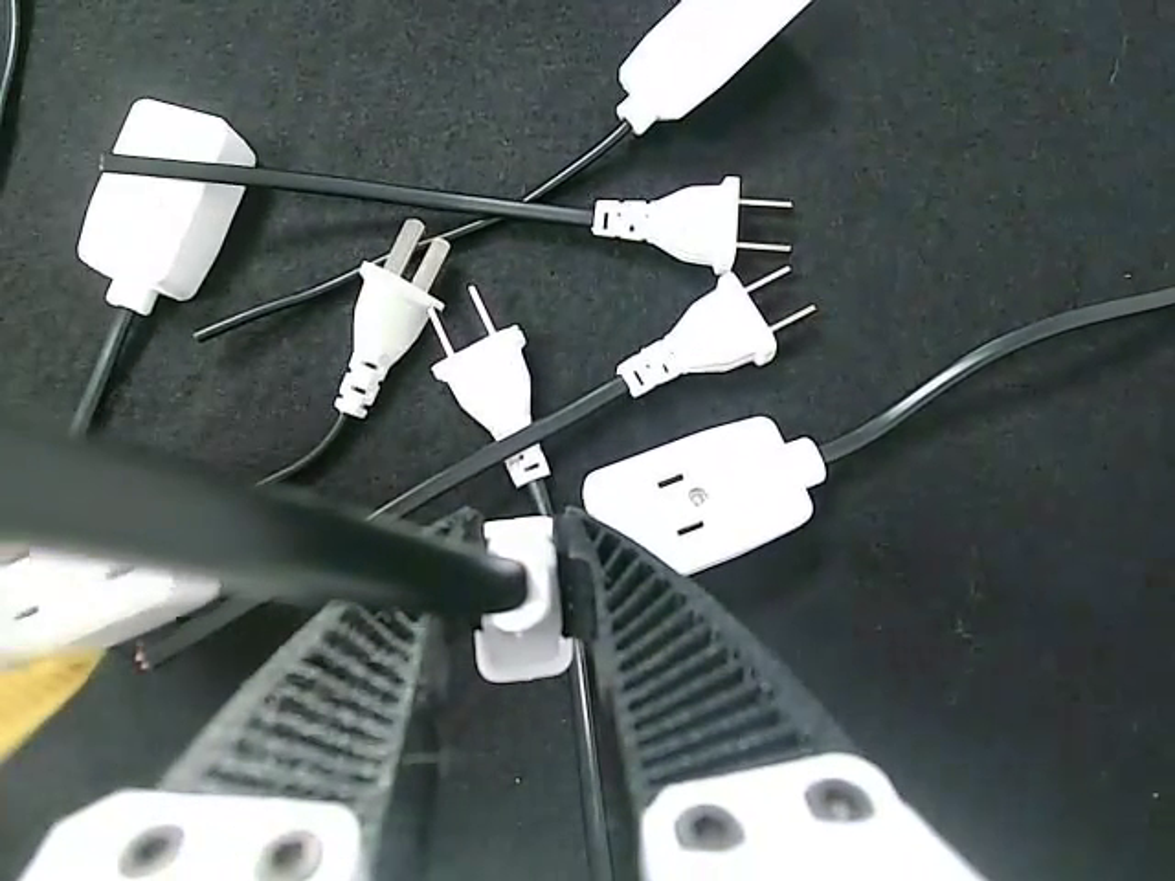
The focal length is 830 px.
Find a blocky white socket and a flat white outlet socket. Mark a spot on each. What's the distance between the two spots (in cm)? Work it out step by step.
Blocky white socket: at (167, 221), depth ≈ 22.2 cm
Flat white outlet socket: at (707, 485), depth ≈ 19.5 cm
Gap in the image plane ≈ 15.5 cm
Depth gap = 22.2 − 19.5 = 2.7 cm
Straight-line distance = √(gap in the image plane² + depth gap²) = √(15.5² + 2.7²) = 15.7 cm
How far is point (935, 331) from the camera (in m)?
0.219
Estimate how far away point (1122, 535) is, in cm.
20.4
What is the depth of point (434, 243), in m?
0.222
